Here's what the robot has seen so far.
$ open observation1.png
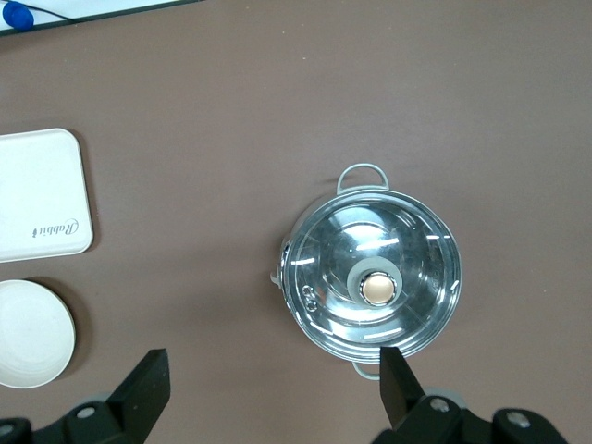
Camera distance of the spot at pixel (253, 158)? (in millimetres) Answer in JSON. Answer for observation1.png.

{"answer_mm": 610}

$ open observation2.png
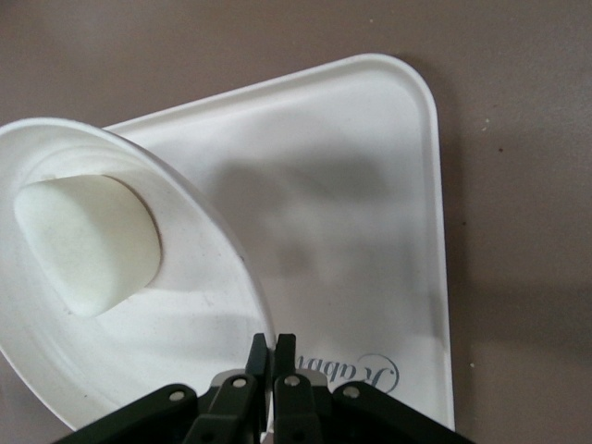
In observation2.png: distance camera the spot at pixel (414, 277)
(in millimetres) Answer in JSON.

{"answer_mm": 184}

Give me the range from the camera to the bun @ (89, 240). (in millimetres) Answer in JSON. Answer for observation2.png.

{"answer_mm": 152}

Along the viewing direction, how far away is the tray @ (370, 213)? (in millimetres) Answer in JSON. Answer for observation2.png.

{"answer_mm": 189}

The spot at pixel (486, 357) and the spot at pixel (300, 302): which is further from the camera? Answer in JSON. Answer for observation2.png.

{"answer": "spot at pixel (300, 302)"}

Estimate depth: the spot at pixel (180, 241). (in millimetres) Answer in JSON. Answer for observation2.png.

{"answer_mm": 171}

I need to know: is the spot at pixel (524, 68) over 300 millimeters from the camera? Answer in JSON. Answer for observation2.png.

{"answer": false}

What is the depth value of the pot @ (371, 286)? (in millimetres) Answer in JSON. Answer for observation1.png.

{"answer_mm": 434}

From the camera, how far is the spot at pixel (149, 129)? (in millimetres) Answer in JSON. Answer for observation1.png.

{"answer_mm": 614}

